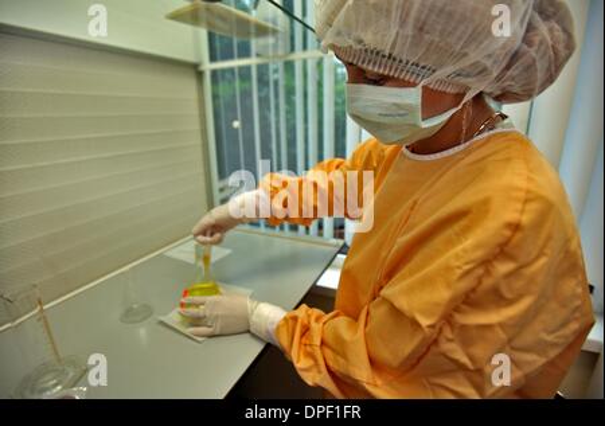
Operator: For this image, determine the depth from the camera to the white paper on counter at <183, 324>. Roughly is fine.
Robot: Approximately 62 cm
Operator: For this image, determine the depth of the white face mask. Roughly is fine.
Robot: Approximately 50 cm
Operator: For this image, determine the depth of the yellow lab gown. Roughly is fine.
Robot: Approximately 43 cm
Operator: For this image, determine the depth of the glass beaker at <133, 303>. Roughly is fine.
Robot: Approximately 68 cm
